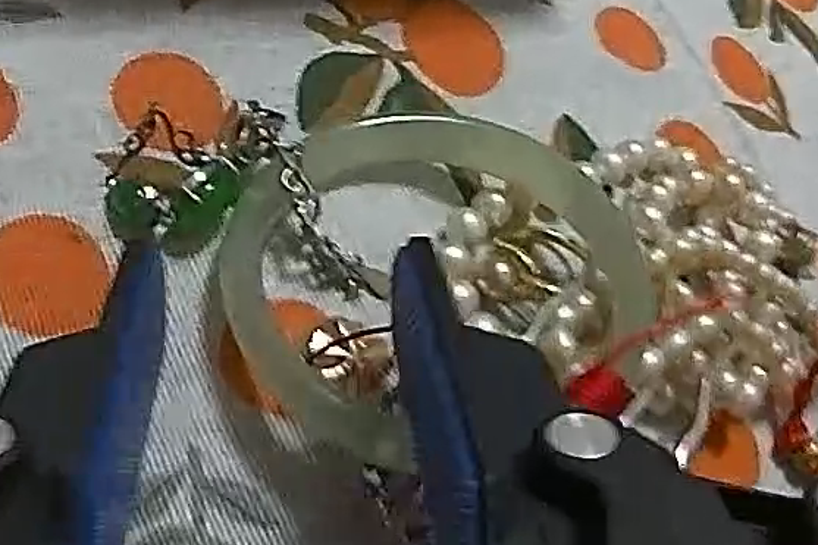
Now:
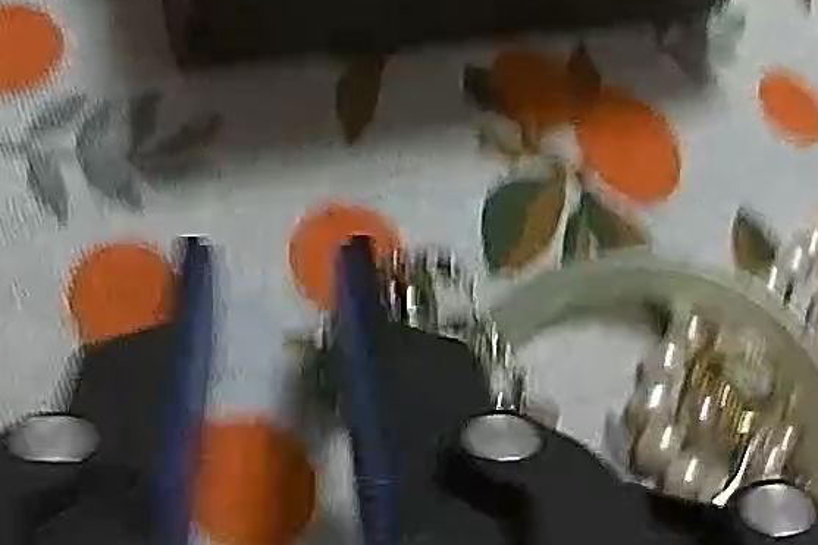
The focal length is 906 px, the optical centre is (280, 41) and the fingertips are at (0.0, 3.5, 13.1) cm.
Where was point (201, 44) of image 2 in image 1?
out of view
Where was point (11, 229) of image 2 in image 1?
out of view
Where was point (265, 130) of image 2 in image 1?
out of view
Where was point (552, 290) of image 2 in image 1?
[356, 144]
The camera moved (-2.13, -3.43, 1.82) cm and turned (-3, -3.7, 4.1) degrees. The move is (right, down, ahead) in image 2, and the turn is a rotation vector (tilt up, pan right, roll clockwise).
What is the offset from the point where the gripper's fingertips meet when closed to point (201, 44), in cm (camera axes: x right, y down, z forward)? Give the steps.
In image 1: out of view, so can't triangulate
Estimated depth: about 16.0 cm
Right of the camera = (x - centre x) * depth / focal length = (201 - 280) * 16.0 / 906 = -1.4 cm
Down from the camera = (y - centre y) * depth / focal length = (44 - 41) * 16.0 / 906 = 0.1 cm
Offset = (right, down, depth) - fingertips = (-1.4, 0.1, 16.0) - (0.0, 3.5, 13.1) = (-1.4, -3.4, 2.9) cm
Would closing now pinch that exact spot? no
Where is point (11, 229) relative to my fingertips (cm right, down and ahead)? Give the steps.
In image 1: out of view, so can't triangulate
Estimated depth: about 14.2 cm
Right of the camera: about -4.4 cm
Down from the camera: about 3.1 cm
Offset = (right, down, depth) - fingertips = (-4.4, 3.1, 14.2) - (0.0, 3.5, 13.1) = (-4.4, -0.4, 1.1) cm
Would closing now pinch that exact spot? maybe
